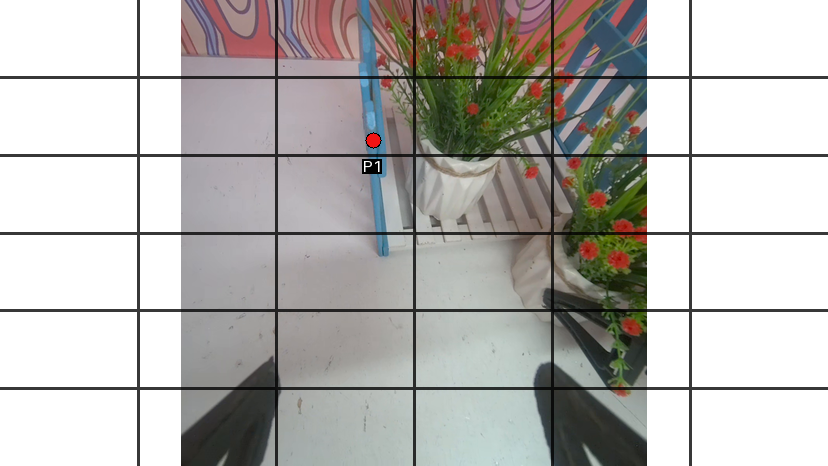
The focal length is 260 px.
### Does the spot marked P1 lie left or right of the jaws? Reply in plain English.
I'd say left.

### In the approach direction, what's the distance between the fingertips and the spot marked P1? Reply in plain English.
Looks like 101mm.

